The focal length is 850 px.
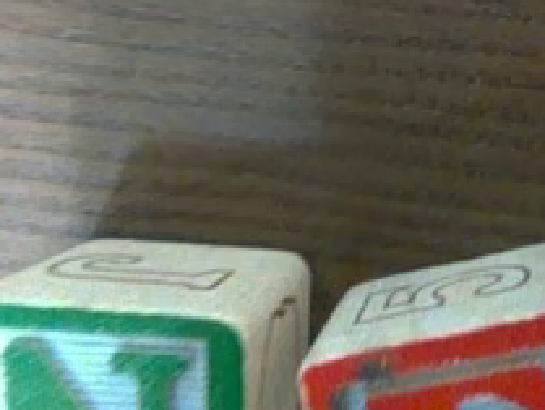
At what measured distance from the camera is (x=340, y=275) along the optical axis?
11.1 centimetres

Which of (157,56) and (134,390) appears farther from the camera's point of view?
(157,56)

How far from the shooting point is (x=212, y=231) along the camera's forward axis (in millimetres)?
114

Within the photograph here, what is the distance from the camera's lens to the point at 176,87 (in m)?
0.112

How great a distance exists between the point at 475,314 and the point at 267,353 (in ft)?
0.072

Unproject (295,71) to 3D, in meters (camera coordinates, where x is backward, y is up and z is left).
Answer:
(-0.108, 0.016, -0.003)

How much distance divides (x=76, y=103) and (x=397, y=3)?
0.042 m

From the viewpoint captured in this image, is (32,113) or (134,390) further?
(32,113)

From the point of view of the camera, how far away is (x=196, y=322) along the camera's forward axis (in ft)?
0.275

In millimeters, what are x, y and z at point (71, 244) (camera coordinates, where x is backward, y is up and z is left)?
(-119, -5, 25)

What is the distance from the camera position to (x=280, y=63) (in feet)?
0.355

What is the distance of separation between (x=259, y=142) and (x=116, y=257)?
0.022m

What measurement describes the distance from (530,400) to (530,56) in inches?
1.77

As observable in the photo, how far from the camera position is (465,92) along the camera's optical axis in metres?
0.103

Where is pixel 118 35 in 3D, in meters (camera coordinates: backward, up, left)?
(-0.113, 0.021, 0.018)

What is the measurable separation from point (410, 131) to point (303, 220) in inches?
0.70

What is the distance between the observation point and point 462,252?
0.106 metres

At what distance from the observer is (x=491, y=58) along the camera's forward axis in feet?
0.334

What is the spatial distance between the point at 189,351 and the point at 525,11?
0.056 metres

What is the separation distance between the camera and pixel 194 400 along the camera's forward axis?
0.085 metres

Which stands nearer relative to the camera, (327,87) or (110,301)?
(110,301)
